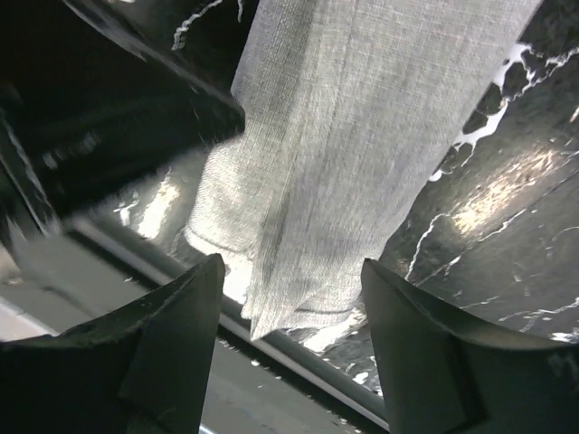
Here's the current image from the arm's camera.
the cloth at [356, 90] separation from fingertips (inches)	2.9
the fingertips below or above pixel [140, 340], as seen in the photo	above
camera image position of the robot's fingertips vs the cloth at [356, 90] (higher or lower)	lower
